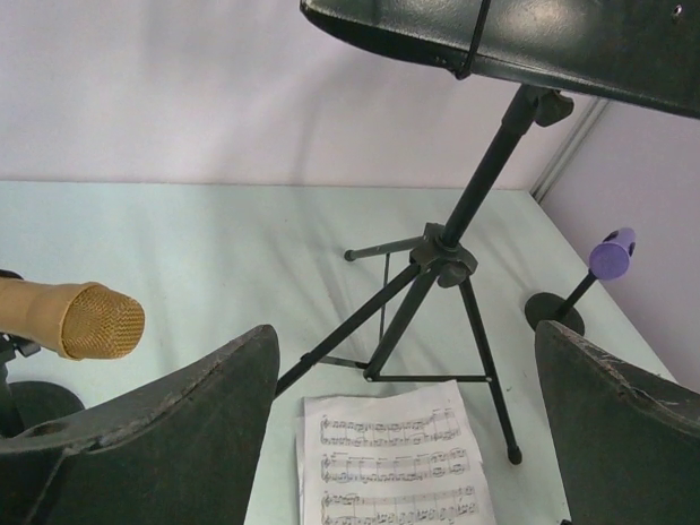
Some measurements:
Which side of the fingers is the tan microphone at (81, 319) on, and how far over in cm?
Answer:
From here, 19.5 cm to the left.
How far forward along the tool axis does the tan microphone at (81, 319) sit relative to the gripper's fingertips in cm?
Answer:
8.2 cm or so.
